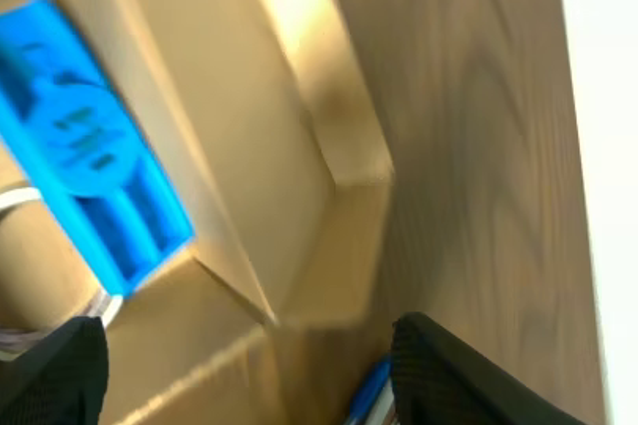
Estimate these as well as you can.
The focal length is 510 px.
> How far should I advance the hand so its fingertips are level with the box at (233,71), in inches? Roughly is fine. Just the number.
7
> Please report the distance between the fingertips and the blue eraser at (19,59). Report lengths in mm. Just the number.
192
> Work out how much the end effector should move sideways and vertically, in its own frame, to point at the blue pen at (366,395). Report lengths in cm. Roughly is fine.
9 to the right and 24 down
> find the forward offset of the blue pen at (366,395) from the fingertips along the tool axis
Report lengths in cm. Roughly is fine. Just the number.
20
